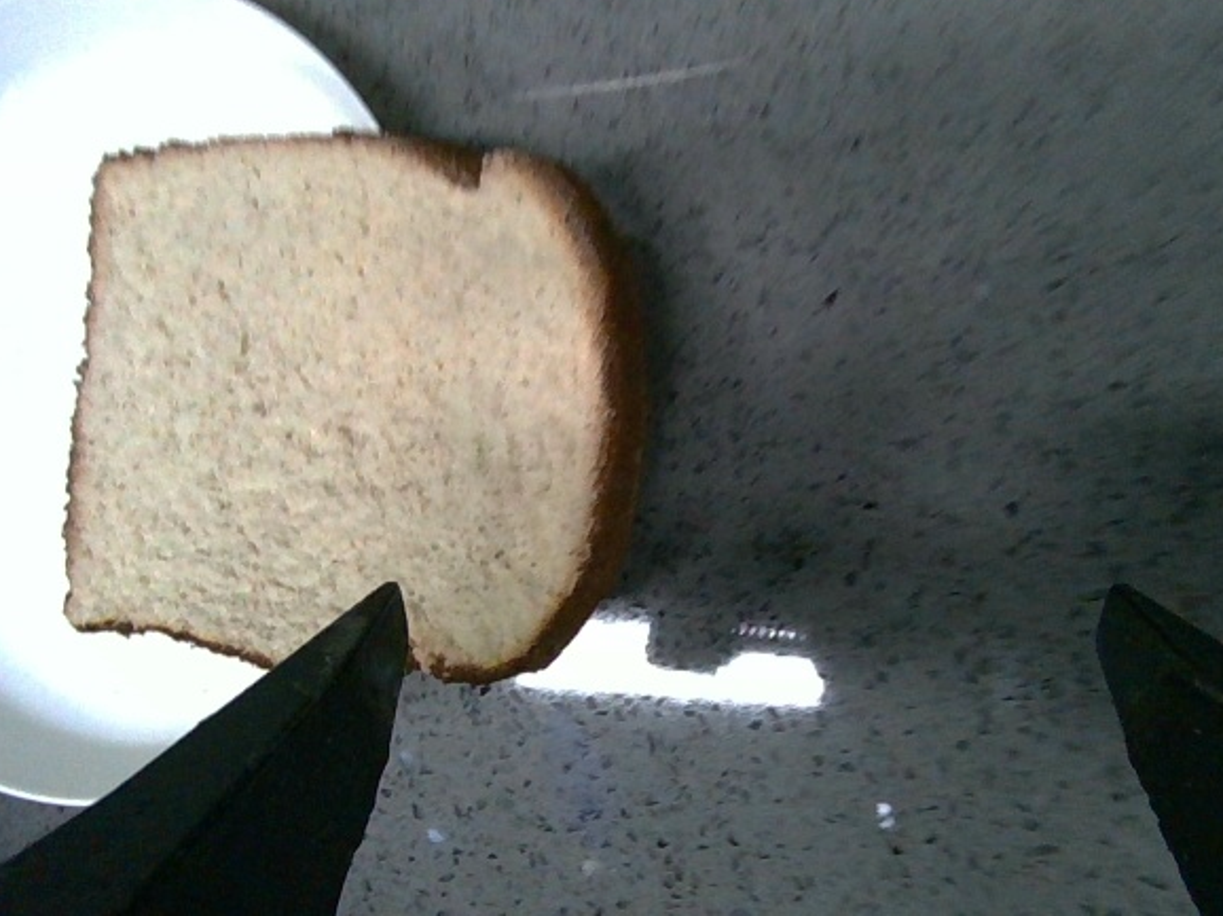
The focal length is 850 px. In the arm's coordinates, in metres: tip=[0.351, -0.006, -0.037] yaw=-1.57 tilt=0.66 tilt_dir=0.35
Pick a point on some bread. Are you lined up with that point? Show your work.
Bread: at (362, 371)
Where the gripper would land, going straight down: (795, 561)
Gap right in the picture ≈ -0.075 m
Gap up in the picture ≈ 0.035 m
Picture right, in the arm's axes = (cos(yaw), sin(yaw)) = (cos(-1.57), sin(-1.57)) = (0.001, -1.000)
Picture up, in the arm's axes = (-sin(yaw), cos(yaw)) = (1.000, 0.001)
Move = gap right * picture right + gap up * picture up = -0.075 * (0.001, -1.000) + 0.035 * (1.000, 0.001) = (0.035, 0.075) m
Target = tip + move = (0.351, -0.006) + (0.035, 0.075) = (0.386, 0.069) m
Length of the move = sqrt(0.035^2 + 0.075^2) = 0.083 m
Lined up (within 0.02 m)? 0.083 >= 0.02, so no
